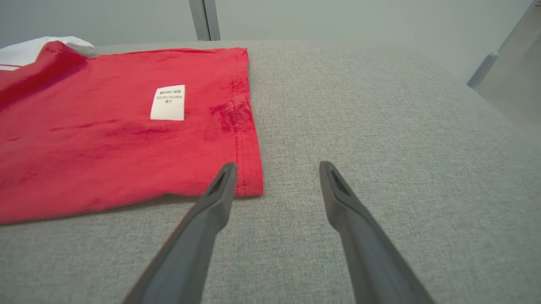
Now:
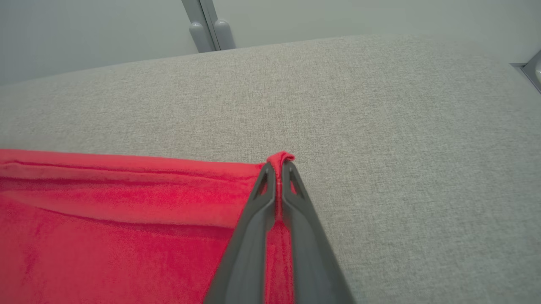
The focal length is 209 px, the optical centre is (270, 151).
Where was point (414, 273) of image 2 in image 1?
[359, 119]
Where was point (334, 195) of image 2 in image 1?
[308, 89]
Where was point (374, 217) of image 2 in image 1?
[334, 98]
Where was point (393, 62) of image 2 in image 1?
[347, 44]
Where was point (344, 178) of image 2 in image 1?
[315, 83]
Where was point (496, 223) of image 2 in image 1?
[411, 105]
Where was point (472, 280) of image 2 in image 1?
[396, 124]
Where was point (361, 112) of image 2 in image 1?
[326, 60]
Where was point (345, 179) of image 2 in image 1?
[315, 84]
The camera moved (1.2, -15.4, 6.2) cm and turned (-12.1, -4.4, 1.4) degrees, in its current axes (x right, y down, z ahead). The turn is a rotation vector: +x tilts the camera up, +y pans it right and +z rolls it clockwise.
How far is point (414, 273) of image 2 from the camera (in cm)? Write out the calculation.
Same point in image 1: (359, 119)
Lens distortion: small
Corrected for the turn = (359, 119) rotated by (12.1, 4.4, -1.4) degrees = (383, 67)
Parallax in y = 67 - 273 = -206 px
Pixels from centre = 67 - 151 = -84 px
Depth = (focal length * move down - pixels from centre * move ahead) / parallax = (209 * (-15.4) - (-84) * 6.2) / (-206) = (-3218.6 - (-520.8)) / (-206) = -2697.8 / (-206) = 13.1 cm
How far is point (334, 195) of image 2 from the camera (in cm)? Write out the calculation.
Same point in image 1: (308, 89)
Lens distortion: small
Corrected for the turn = (308, 89) rotated by (12.1, 4.4, -1.4) degrees = (327, 34)
Parallax in y = 34 - 195 = -161 px
Pixels from centre = 34 - 151 = -117 px
Depth = (focal length * move down - pixels from centre * move ahead) / parallax = (209 * (-15.4) - (-117) * 6.2) / (-161) = (-3218.6 - (-725.4)) / (-161) = -2493.2 / (-161) = 15.5 cm
